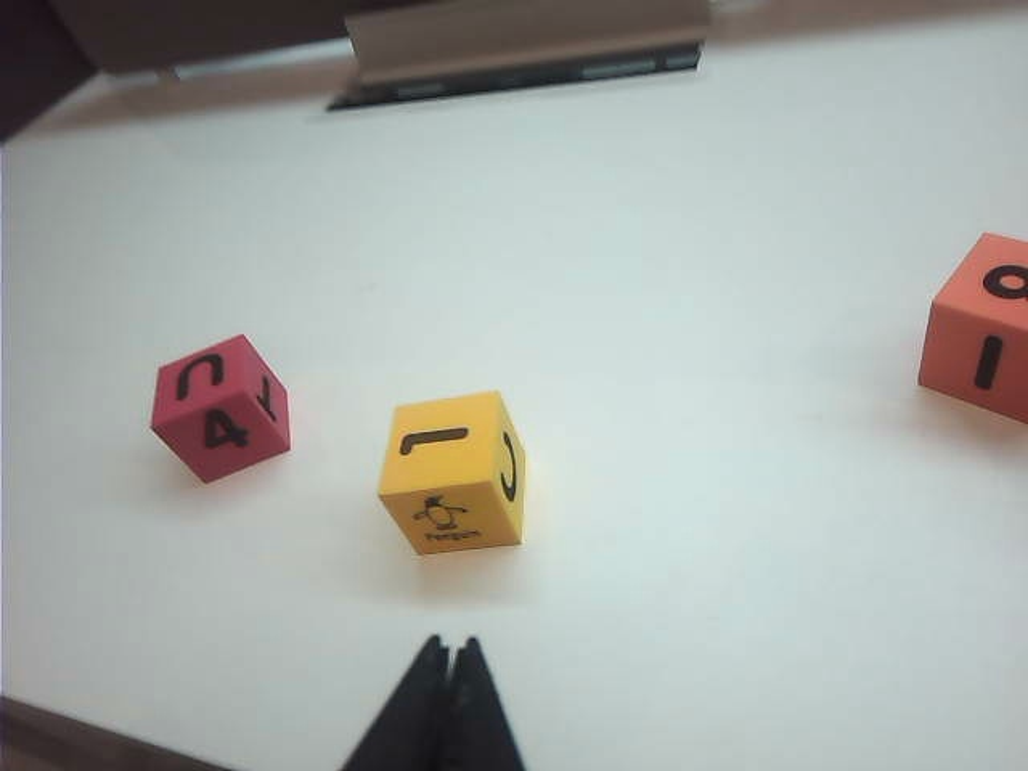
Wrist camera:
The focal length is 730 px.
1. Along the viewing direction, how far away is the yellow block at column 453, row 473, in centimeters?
30.2 cm.
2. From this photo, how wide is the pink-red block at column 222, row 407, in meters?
0.072 m.
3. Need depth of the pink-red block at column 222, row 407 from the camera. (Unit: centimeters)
37.8 cm.
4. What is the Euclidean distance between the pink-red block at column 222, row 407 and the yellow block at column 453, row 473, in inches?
5.9 in.
